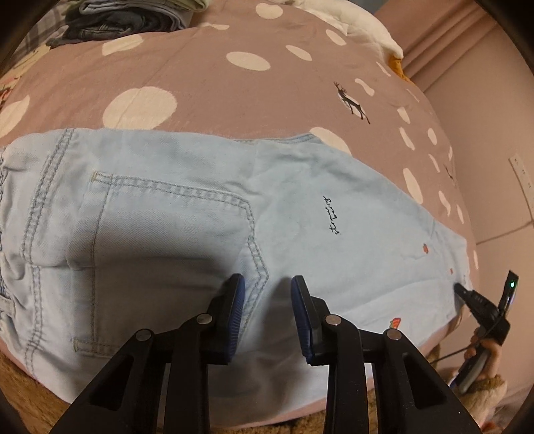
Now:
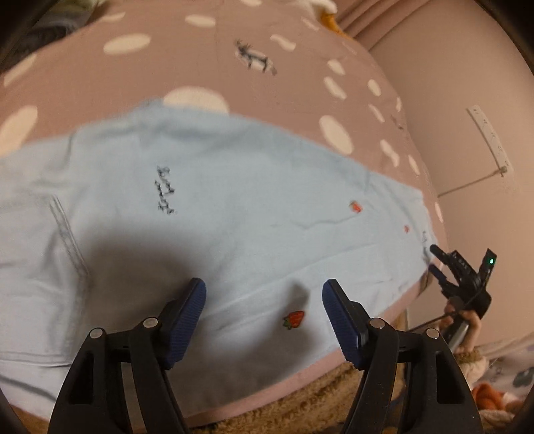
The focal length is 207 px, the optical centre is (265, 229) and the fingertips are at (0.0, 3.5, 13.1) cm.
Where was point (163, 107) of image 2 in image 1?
[325, 147]
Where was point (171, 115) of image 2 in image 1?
[334, 156]
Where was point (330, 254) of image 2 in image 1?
[414, 281]
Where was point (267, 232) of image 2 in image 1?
[386, 258]
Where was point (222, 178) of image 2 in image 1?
[363, 214]
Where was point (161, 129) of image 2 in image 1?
[326, 166]
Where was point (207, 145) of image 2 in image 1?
[352, 185]
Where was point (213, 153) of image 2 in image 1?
[354, 193]
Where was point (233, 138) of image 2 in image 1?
[366, 184]
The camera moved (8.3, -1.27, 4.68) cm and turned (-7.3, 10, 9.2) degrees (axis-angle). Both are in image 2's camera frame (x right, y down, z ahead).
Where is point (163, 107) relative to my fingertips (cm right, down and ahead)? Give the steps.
In image 1: (325, 147)
Lens distortion: too large to triangulate
Depth by eye: about 11.4 cm
Right of the camera: about -7.3 cm
Down from the camera: about -8.6 cm
From the fingertips = (right, down, depth) - fingertips = (-7.3, -8.6, 11.4) - (0.0, 3.5, 13.1) = (-7.3, -12.1, -1.7) cm
Between the fingers? no
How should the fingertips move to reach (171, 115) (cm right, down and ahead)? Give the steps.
In image 1: (334, 156)
Lens distortion: too large to triangulate
Depth by eye: about 11.7 cm
Right of the camera: about -6.6 cm
Down from the camera: about -7.9 cm
From the fingertips = (right, down, depth) - fingertips = (-6.6, -7.9, 11.7) - (0.0, 3.5, 13.1) = (-6.6, -11.4, -1.4) cm
Between the fingers? no
